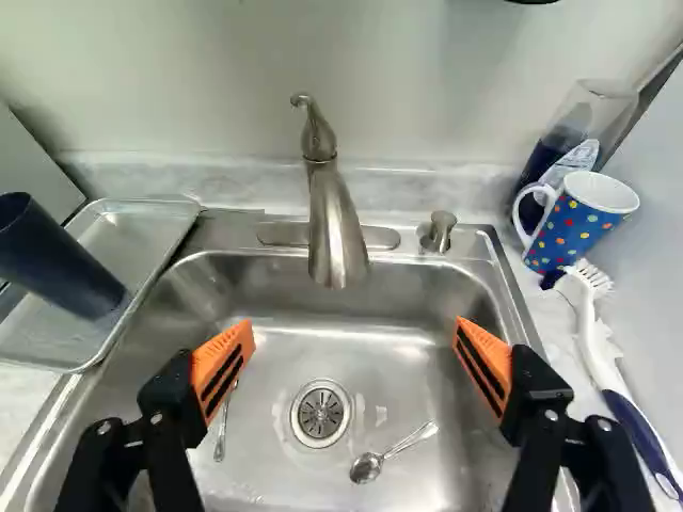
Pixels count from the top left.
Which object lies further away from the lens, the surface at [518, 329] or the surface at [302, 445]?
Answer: surface at [302, 445]
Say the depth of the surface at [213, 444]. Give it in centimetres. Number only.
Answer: 44.5
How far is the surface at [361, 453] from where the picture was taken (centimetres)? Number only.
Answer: 43.7
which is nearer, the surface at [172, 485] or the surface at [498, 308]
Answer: surface at [172, 485]
